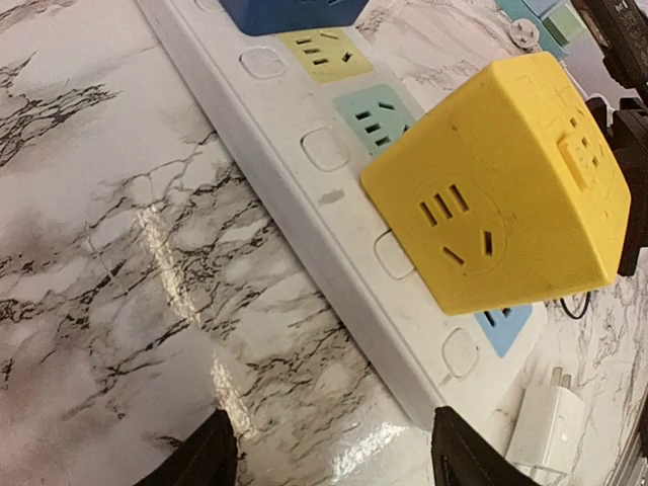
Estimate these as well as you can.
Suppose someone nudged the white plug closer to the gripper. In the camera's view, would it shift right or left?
Left.
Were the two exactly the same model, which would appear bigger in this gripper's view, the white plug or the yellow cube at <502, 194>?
The yellow cube.
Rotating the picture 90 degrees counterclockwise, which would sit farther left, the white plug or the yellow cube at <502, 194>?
The yellow cube.
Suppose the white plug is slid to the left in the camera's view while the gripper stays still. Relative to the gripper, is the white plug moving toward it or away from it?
Toward it.
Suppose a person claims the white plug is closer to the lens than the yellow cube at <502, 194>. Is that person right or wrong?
Wrong.
